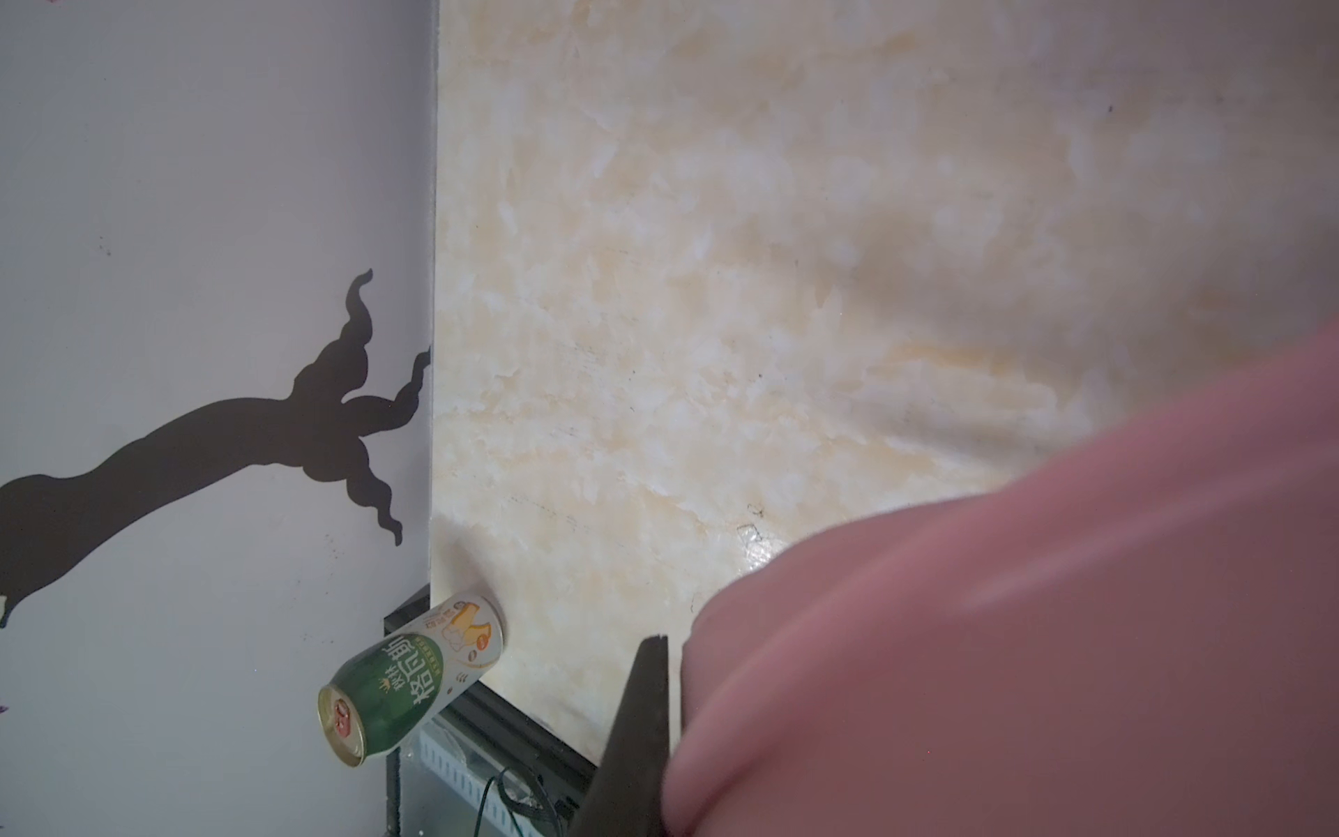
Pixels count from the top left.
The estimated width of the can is 6cm.
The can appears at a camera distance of 32cm.
